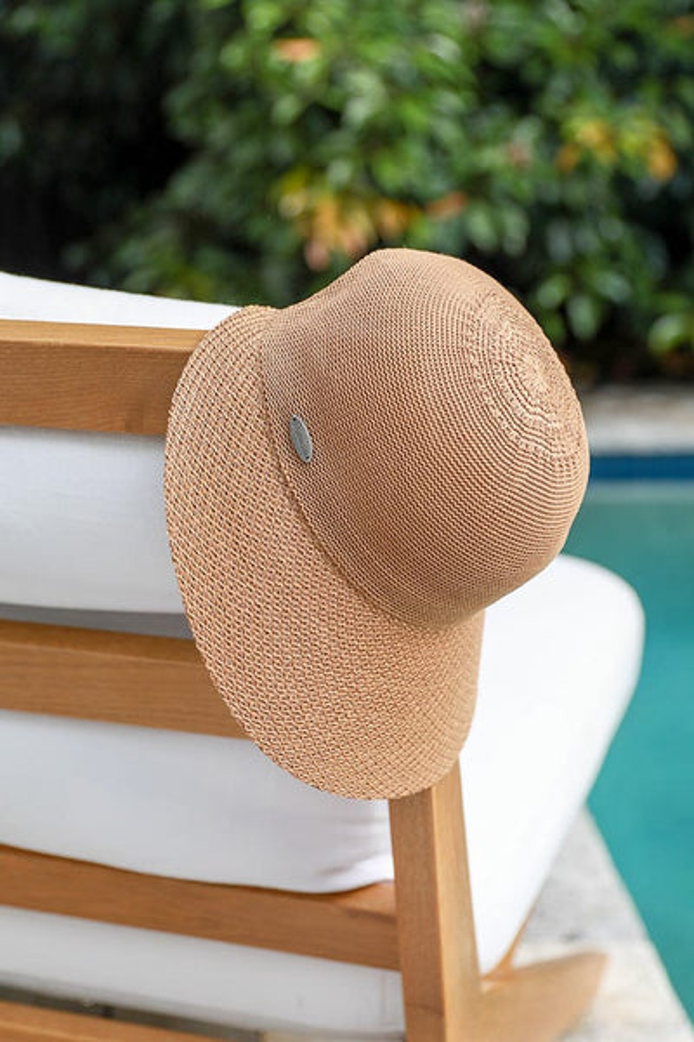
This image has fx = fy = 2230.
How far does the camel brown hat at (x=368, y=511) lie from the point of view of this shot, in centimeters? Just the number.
110.4
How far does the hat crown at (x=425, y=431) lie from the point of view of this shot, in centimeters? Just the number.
107.3
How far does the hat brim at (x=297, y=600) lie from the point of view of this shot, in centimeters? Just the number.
113.2
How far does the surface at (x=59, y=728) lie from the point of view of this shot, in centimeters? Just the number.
127.7
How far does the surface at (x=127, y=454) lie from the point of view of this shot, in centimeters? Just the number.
114.8
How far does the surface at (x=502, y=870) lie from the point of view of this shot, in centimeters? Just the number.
135.8
